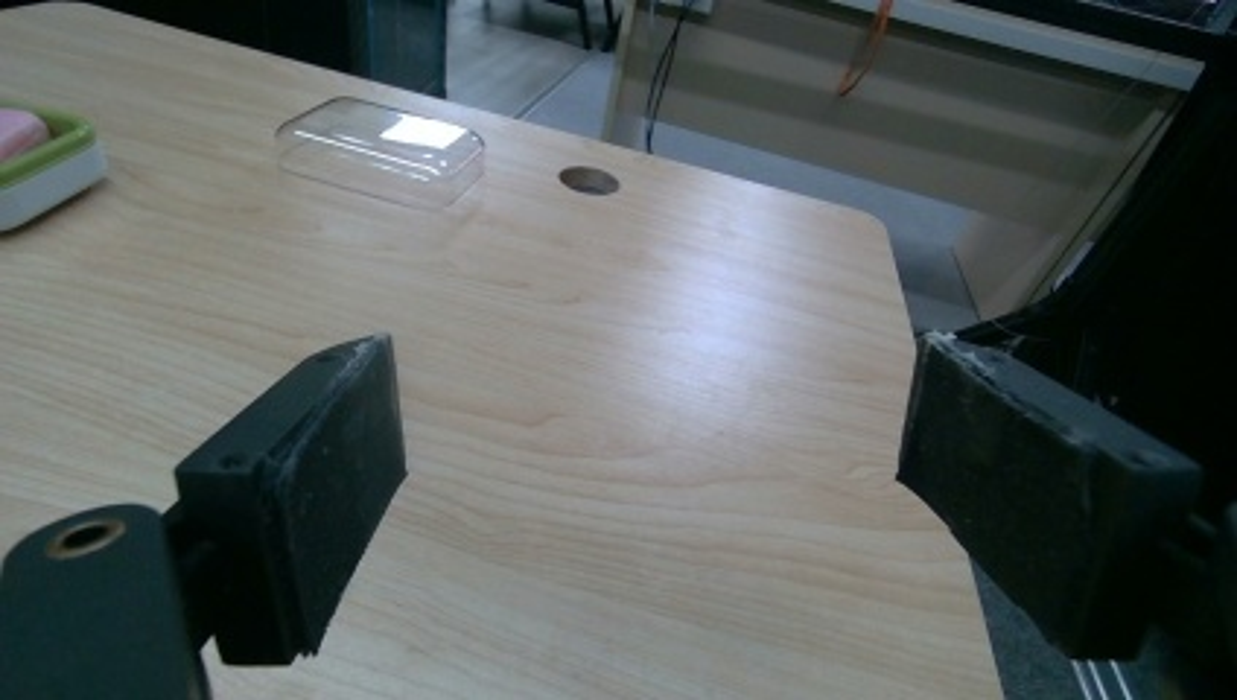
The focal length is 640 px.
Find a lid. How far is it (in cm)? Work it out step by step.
Pixel: (380, 153)
Endpoints: (282, 127), (477, 176)
Size in pixels = √((477 - 282)² + (176 - 127)²) = 201 px
Physical size ≈ 13.3 cm
Depth = focal length · physical size / size in pixels = 640 · 13.3 / 201 = 42.3 cm
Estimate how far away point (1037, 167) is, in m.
1.38
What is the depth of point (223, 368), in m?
0.29
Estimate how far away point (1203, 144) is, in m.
0.98
